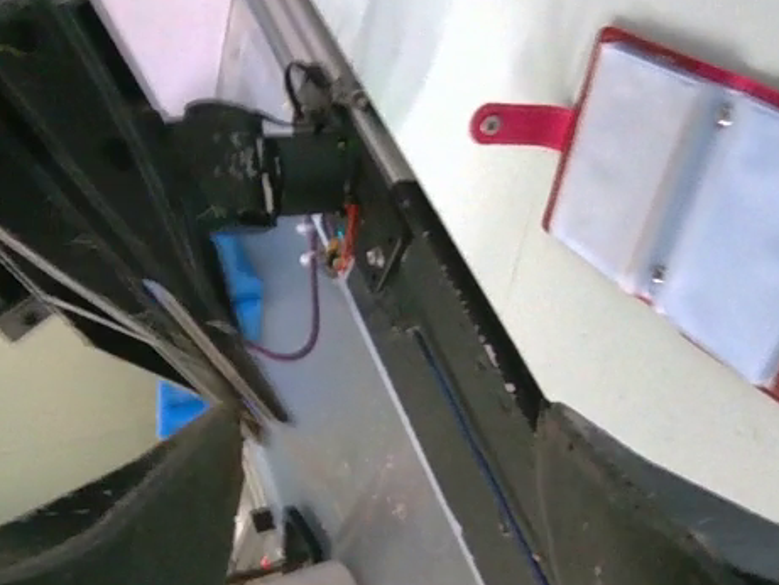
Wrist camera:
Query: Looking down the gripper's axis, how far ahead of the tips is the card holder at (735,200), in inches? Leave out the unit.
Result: 5.3
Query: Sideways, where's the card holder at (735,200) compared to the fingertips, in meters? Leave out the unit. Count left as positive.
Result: -0.133
